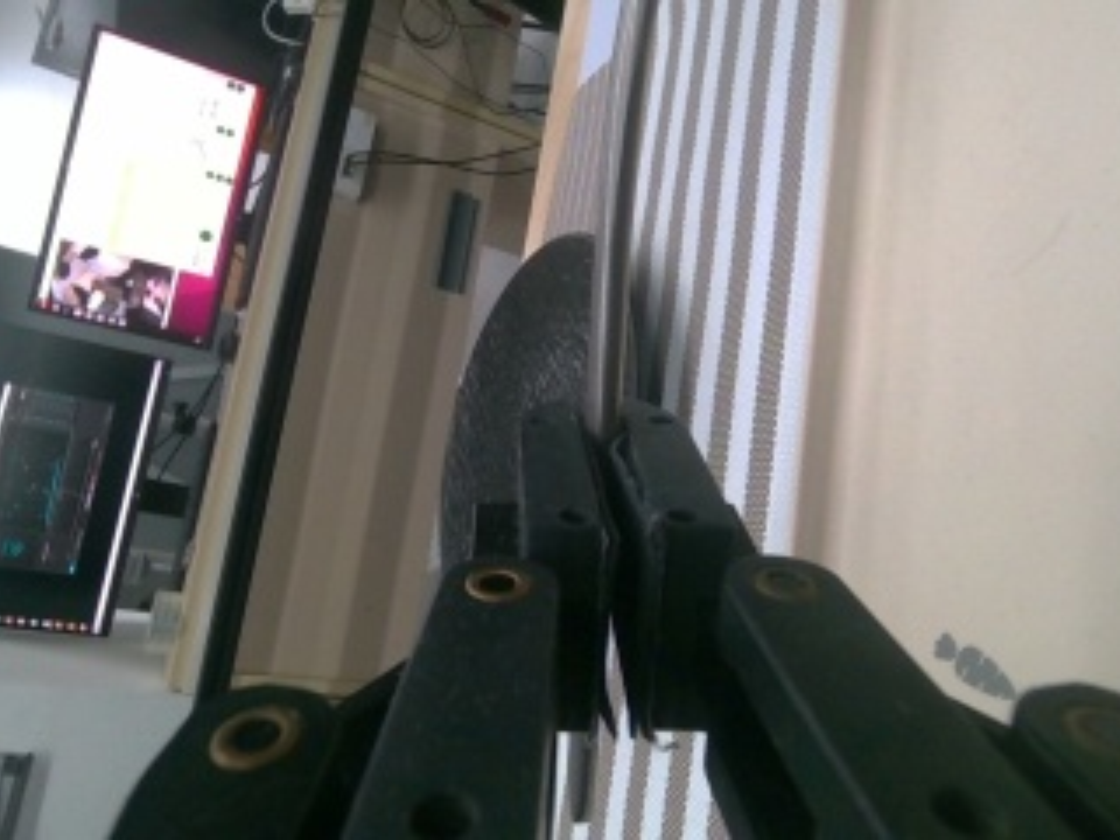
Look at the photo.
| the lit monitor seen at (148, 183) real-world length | 58.3 cm |
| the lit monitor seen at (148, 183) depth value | 158.1 cm |
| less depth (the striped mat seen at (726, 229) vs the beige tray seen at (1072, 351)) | The beige tray |
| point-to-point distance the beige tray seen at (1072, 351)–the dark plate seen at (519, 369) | 28.1 cm |
